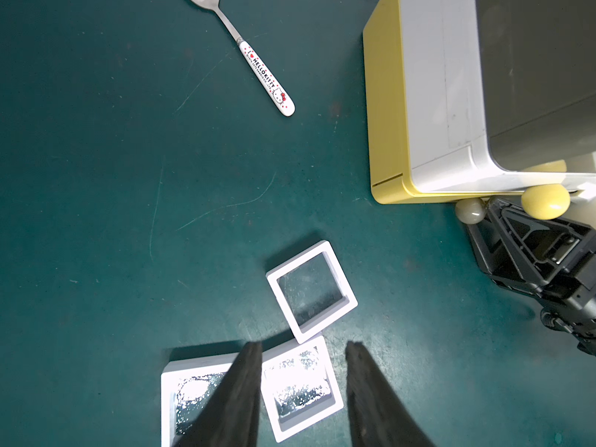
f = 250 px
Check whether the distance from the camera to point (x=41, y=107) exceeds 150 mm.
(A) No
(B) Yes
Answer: B
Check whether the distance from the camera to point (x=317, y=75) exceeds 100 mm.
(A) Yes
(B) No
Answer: A
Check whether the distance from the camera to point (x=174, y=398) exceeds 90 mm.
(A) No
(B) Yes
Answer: B
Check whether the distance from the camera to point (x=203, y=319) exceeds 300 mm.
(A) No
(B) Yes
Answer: A
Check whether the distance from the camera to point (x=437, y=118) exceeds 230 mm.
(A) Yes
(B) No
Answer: B
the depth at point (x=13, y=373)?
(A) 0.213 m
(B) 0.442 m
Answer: A
